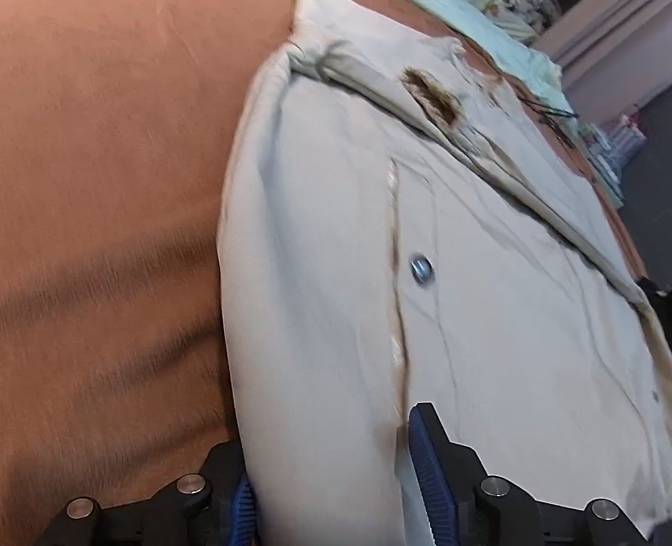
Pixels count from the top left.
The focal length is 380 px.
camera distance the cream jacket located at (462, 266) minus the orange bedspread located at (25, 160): 0.09 m.
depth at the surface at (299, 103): 0.21 m.
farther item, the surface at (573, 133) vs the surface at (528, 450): The surface at (573, 133).
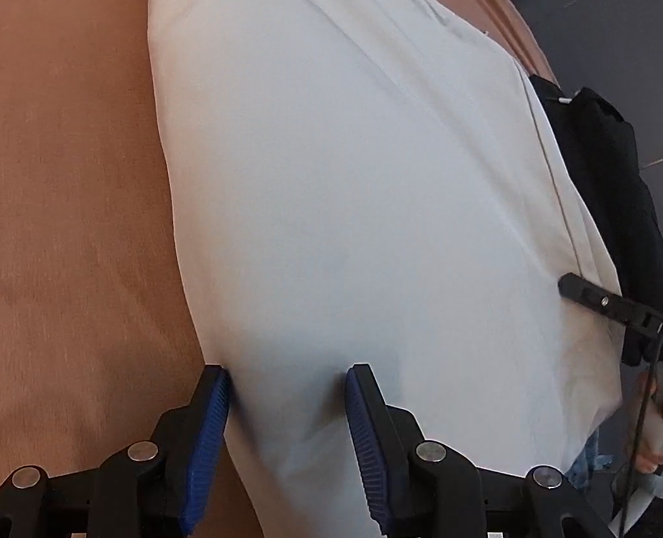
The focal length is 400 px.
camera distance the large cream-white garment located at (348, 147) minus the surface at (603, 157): -0.23 m.
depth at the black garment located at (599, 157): 0.40 m.
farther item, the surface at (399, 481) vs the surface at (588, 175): The surface at (588, 175).
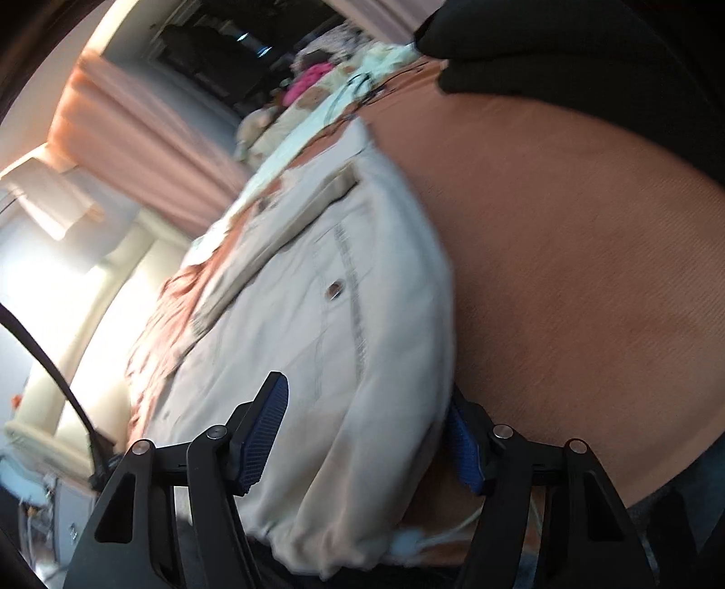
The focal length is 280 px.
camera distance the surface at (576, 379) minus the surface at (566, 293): -0.02 m.
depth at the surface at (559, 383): 0.09 m.
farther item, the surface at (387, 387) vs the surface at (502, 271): The surface at (502, 271).
